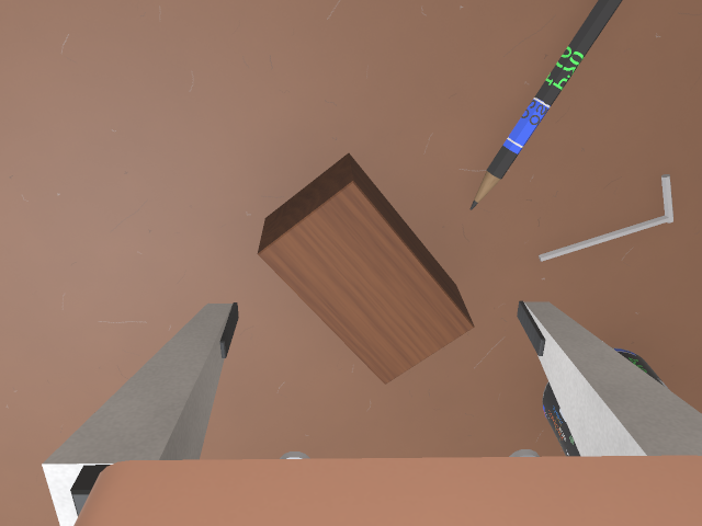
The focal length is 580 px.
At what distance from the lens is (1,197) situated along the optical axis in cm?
27.6

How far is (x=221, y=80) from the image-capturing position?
257mm

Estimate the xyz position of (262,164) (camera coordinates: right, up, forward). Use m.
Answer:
(-0.042, 0.047, 0.275)

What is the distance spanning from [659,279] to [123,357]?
298 millimetres

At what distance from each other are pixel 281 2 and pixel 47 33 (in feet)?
0.328

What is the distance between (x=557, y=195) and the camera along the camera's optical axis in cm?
28.9

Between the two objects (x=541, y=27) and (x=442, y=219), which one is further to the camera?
(x=442, y=219)

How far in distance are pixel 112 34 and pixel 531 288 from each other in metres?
0.238

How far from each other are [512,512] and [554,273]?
25.5 cm

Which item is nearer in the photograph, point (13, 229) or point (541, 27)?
point (541, 27)

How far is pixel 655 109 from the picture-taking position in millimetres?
272

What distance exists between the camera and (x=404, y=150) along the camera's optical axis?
0.275 m

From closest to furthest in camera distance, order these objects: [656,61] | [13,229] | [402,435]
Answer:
[656,61] → [13,229] → [402,435]

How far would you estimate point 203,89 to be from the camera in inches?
10.15

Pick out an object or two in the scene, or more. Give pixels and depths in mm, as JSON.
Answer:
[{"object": "pencil", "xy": [547, 94], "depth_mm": 258}, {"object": "block", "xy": [363, 271], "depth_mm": 256}, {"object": "hex key", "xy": [622, 231], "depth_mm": 296}]

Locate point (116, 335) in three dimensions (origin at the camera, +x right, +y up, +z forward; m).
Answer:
(-0.127, -0.040, 0.314)

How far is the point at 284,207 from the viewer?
0.908 ft

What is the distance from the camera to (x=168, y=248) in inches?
11.49
